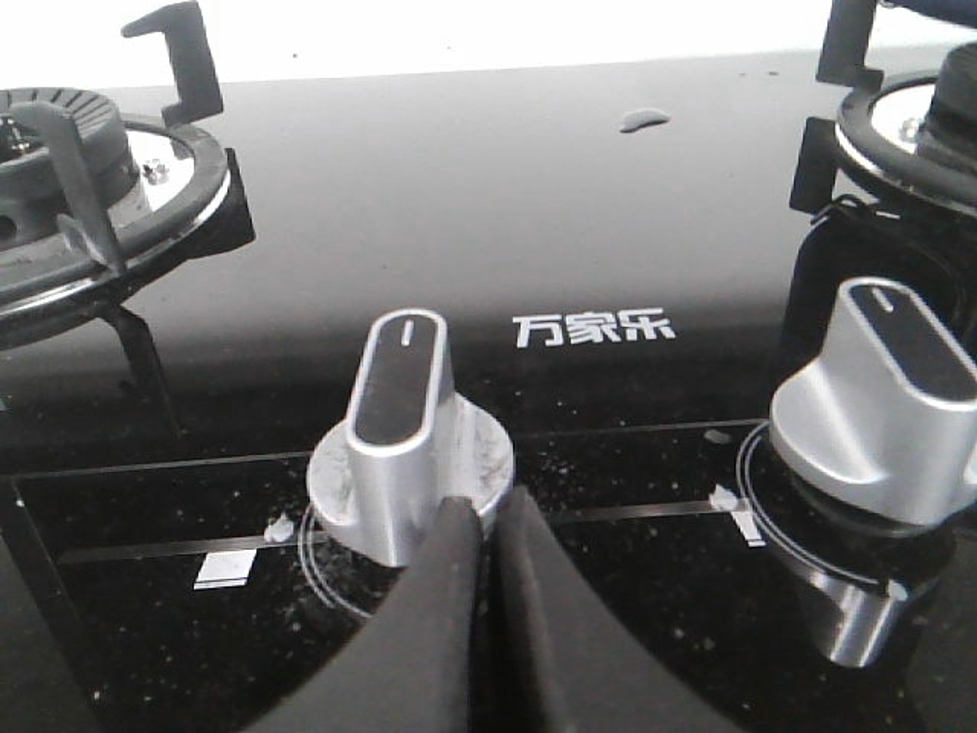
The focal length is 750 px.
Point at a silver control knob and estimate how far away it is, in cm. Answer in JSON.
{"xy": [873, 423], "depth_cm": 14.5}
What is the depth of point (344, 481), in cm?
15.2
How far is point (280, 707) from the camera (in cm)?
6.3
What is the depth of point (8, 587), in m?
0.159
